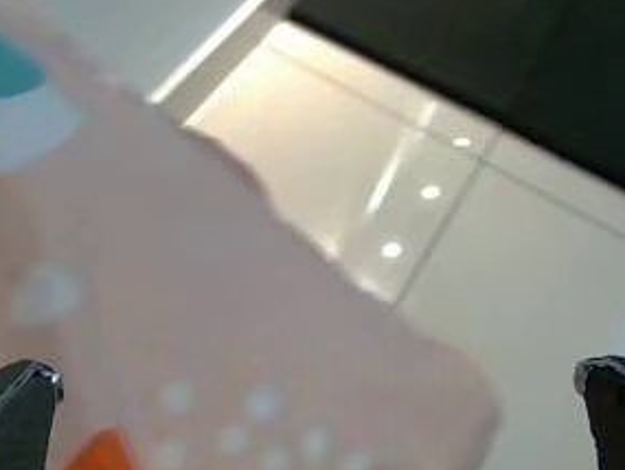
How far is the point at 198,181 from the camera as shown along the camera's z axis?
16.87 inches

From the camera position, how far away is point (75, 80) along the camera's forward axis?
0.419 meters

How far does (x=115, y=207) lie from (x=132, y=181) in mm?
21

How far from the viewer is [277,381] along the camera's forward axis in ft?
1.279

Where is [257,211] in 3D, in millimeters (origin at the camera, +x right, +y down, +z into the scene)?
(-28, -11, 445)

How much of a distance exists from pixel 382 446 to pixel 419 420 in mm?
34

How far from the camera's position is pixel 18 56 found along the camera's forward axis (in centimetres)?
40.7

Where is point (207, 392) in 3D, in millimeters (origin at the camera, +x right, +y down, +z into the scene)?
(-43, 64, 362)

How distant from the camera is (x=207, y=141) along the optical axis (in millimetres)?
462

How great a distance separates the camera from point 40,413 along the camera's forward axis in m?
0.102

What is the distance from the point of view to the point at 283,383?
0.391 metres

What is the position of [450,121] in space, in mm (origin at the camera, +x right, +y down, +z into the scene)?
(203, -165, 1355)

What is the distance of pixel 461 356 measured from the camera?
49.2cm

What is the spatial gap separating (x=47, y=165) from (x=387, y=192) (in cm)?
87.8

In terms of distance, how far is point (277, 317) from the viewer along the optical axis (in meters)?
0.410
